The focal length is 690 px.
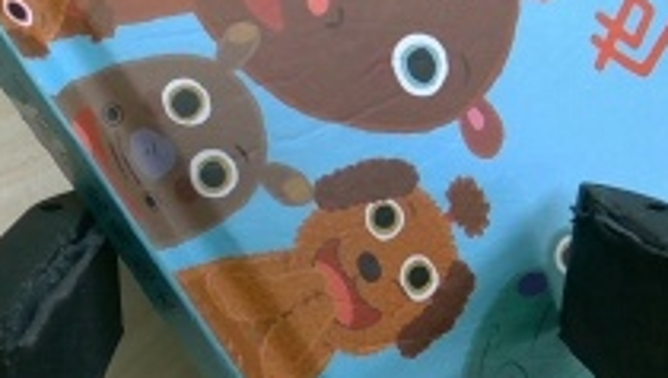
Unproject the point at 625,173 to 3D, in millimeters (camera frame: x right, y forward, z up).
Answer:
(41, 102, 2)

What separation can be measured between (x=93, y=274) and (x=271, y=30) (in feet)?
0.12

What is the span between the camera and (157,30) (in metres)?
0.08

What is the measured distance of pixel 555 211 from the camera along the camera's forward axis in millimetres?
96

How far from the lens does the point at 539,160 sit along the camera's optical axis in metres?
0.10

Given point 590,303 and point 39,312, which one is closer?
point 39,312

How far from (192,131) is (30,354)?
29mm

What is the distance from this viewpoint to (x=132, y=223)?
0.252 feet

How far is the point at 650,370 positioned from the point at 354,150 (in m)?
0.04

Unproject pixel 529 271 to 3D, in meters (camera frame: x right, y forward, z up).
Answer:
(0.026, 0.095, -0.011)

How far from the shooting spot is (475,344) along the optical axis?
0.301 feet

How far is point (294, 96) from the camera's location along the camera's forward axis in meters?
0.08

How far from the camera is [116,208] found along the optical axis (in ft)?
0.25

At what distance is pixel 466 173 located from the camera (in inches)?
3.60

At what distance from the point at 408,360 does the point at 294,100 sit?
0.04 m

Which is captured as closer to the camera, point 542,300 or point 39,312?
point 39,312

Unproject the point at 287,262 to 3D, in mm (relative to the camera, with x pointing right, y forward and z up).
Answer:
(-6, 83, -9)

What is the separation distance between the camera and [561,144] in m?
0.10

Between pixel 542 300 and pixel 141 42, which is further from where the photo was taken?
pixel 542 300
